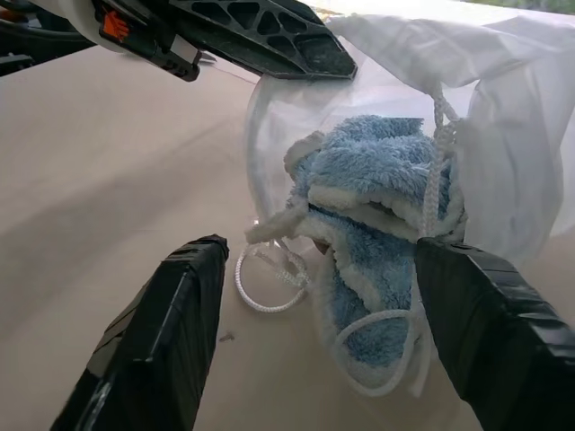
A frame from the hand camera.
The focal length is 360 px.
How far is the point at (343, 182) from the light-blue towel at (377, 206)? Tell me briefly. About 1.5 cm apart.
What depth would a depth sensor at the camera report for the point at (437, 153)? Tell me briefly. Maybe 11.1 cm.
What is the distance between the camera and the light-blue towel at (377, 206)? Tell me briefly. Roughly 13.2 cm from the viewpoint.
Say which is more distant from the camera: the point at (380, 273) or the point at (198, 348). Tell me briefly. The point at (380, 273) is the farther one.
